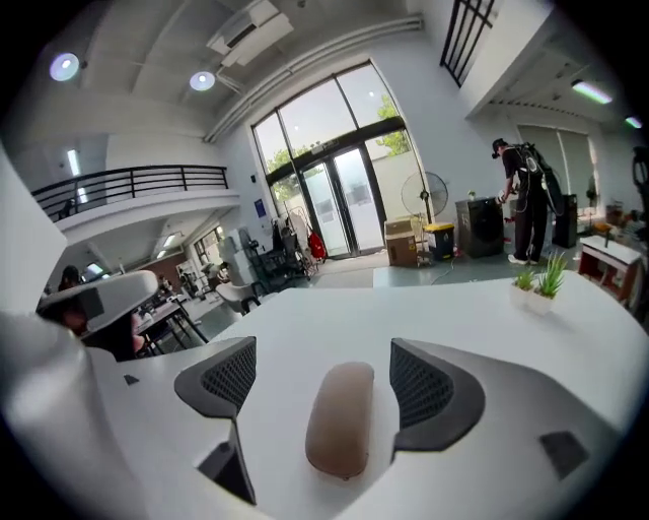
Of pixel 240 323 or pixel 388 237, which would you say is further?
pixel 388 237

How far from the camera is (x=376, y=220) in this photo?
9.874 feet

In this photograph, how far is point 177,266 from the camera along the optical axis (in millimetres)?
4487

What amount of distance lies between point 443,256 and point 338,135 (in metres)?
3.027

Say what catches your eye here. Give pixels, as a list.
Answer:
- case [340, 418]
- hall [522, 204]

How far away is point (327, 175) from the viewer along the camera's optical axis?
3042 millimetres

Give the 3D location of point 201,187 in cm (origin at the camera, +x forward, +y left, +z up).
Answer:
(303.3, 294.5, 195.8)

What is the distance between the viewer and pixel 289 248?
8.613 feet

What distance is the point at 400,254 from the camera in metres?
2.305

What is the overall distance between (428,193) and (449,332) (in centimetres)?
268.5

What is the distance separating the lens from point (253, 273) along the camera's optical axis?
4062 mm

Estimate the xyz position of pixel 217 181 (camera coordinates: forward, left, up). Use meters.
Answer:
(3.433, 2.776, 2.305)

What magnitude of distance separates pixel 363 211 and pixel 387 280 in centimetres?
166.3

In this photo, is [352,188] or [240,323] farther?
[352,188]

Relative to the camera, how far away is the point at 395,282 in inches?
76.79

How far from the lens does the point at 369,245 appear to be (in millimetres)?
3250

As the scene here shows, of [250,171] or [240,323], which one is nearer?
[240,323]

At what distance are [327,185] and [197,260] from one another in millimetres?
5460
